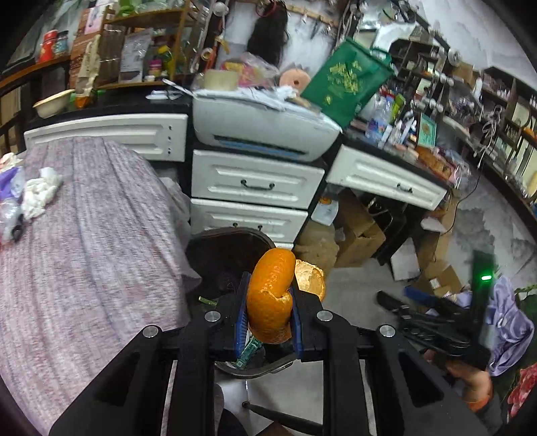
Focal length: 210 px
- Of the orange peel and the dark brown trash bin, which lies nearer to the camera? Answer in JSON.
- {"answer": "orange peel"}
- Any idea how wide the orange peel is (millimeters)? Answer in JSON.
- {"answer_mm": 21}
- Give an estimate of the distance between the dark brown trash bin at (215, 241) and the orange peel at (270, 296). [millimeters] Answer in JSON.
- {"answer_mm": 382}
